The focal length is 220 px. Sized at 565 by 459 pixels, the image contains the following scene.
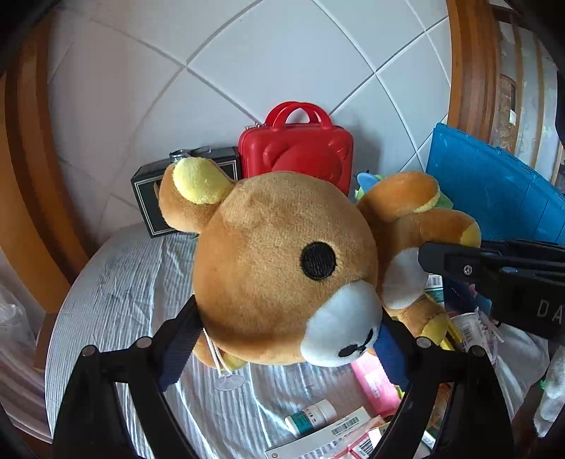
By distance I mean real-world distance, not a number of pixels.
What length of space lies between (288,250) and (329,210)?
25mm

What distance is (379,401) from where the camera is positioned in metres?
0.21

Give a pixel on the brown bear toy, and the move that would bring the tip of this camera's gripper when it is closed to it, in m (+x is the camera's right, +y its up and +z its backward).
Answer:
(283,262), offset (0.001, 0.026, 0.049)

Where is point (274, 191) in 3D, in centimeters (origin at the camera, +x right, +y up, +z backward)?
(-0.3, 2.0, -9.0)

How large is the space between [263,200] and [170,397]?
12.57 inches

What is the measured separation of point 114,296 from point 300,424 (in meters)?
0.43

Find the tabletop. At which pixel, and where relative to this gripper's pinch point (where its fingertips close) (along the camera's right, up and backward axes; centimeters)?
[134, 290], offset (-31.3, -7.4, -24.5)

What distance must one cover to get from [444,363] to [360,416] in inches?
8.29

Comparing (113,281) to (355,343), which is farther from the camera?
(113,281)

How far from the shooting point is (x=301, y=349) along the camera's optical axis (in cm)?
8.2

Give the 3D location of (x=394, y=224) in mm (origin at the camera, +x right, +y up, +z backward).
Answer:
(67, 9, -117)

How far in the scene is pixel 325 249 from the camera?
0.08m

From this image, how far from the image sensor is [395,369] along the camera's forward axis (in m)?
0.07

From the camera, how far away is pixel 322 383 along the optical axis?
9.93 inches

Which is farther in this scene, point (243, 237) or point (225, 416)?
point (225, 416)

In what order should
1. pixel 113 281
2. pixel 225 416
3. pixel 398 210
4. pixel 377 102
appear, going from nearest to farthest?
pixel 398 210, pixel 225 416, pixel 113 281, pixel 377 102

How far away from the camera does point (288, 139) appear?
45.1 centimetres

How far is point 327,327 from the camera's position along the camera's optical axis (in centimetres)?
7.7

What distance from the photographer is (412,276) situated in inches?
4.42
